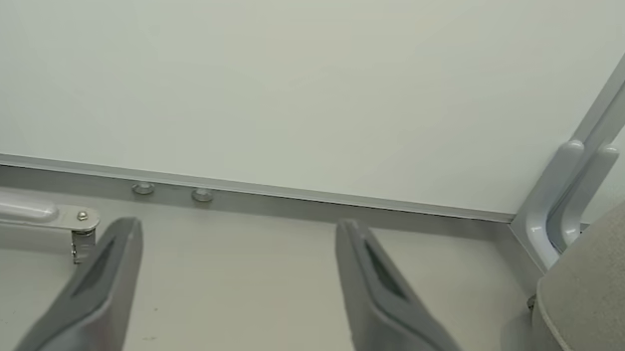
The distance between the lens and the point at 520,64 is 0.728 m.
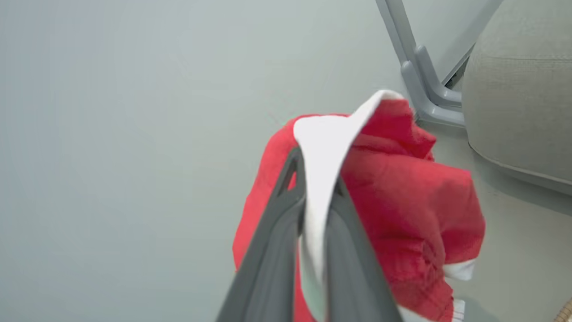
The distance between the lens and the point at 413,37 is 0.643 m.
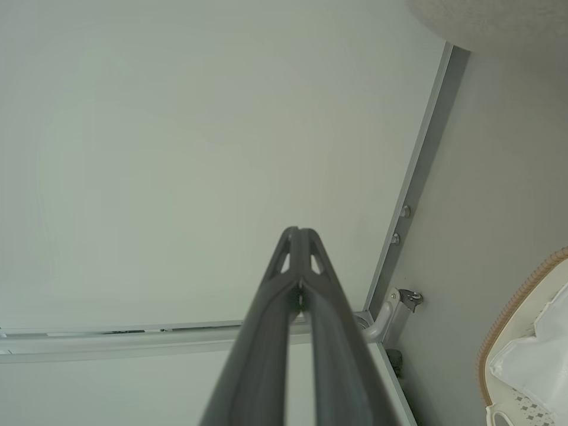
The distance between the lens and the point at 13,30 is 0.488 m.
